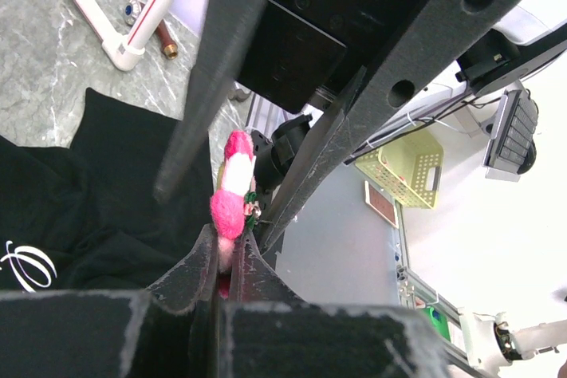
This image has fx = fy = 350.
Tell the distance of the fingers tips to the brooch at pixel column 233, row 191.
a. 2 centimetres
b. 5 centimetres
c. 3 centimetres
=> c. 3 centimetres
